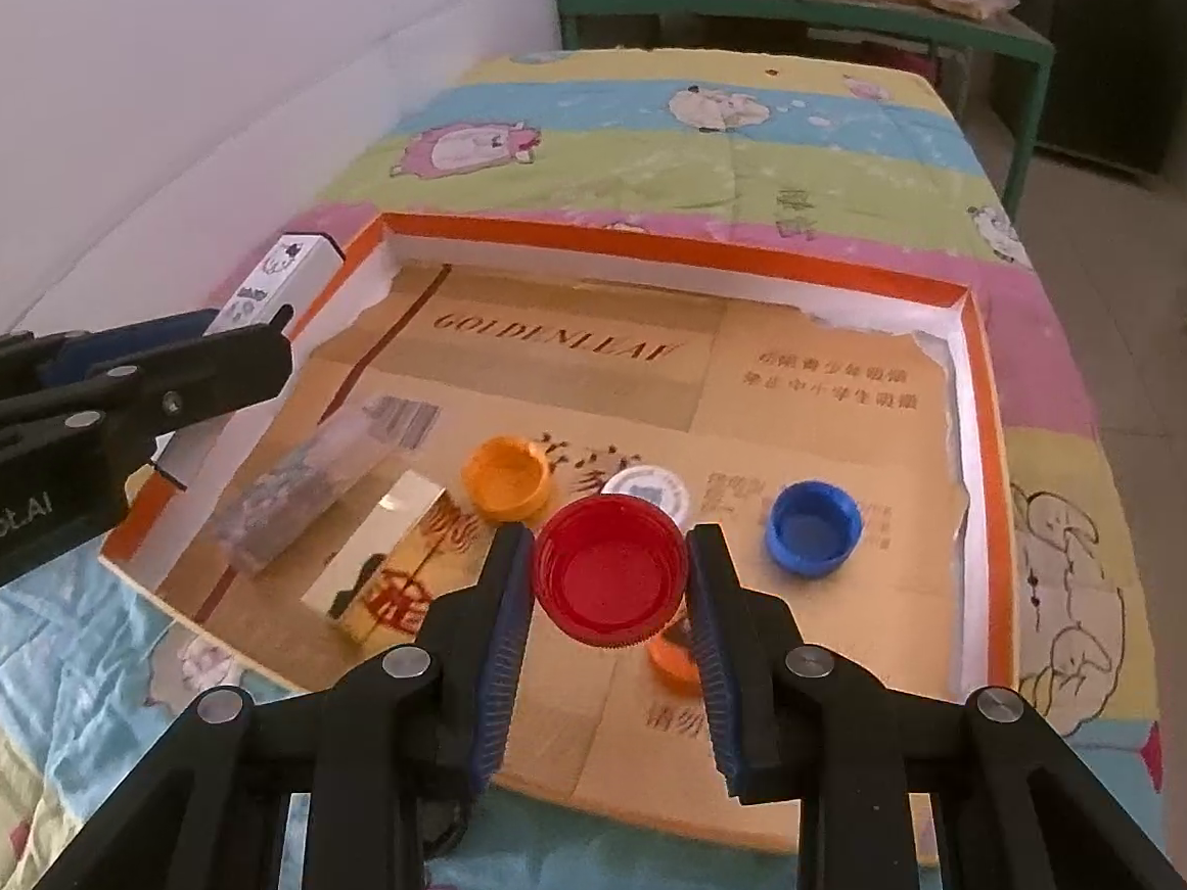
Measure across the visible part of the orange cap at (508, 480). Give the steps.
Physical size ≈ 3.4 cm
Edges: (460, 476), (555, 485)
Apparent size = √((555 - 460)² + (485 - 476)²) = 95 px
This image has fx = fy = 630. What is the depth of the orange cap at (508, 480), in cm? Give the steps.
Distance = focal length × physical size / apparent size = 630 × 3.4 / 95 = 22.5 cm
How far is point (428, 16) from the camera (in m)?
0.543
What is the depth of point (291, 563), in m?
0.203
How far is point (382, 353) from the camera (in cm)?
27.7
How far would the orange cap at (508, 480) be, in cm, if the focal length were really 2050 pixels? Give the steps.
Distance = focal length × physical size / apparent size = 2050 × 3.4 / 95 = 73.4 cm
